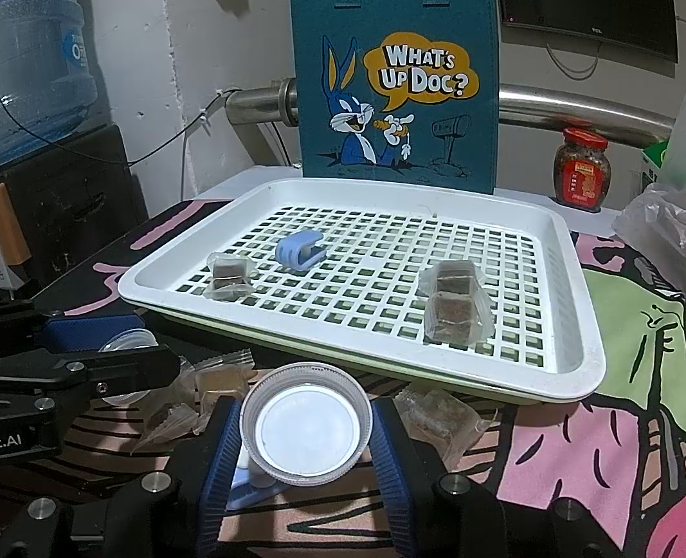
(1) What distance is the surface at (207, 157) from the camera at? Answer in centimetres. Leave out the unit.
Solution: 58.1
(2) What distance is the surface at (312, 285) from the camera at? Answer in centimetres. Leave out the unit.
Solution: 28.3
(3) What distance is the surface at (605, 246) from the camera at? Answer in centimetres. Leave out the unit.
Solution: 34.1
